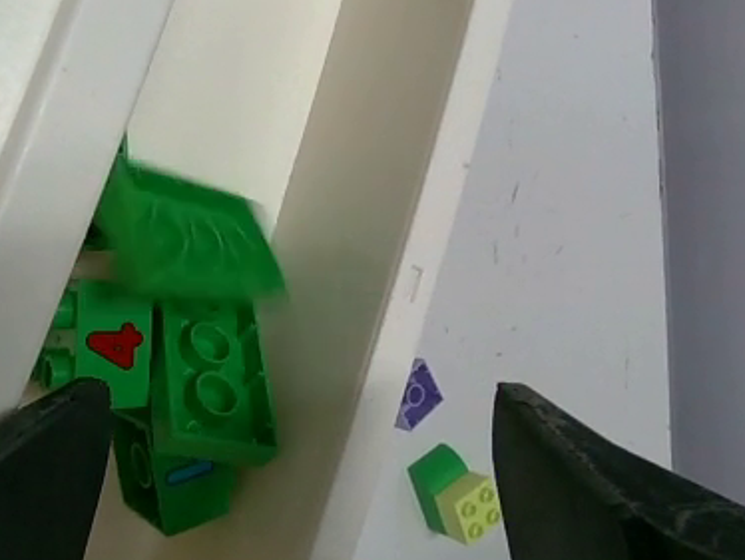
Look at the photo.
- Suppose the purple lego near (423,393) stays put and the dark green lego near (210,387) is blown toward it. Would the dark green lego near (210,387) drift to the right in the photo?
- yes
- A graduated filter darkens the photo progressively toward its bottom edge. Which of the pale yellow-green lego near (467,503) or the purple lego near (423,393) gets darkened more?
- the pale yellow-green lego
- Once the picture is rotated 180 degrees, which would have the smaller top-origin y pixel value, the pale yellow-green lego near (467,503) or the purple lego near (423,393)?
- the pale yellow-green lego
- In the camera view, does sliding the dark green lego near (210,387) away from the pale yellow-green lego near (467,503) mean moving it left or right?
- left
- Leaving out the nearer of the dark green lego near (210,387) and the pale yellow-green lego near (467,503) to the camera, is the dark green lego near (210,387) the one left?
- no
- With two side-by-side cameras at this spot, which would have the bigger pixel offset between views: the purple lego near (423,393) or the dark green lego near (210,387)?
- the dark green lego
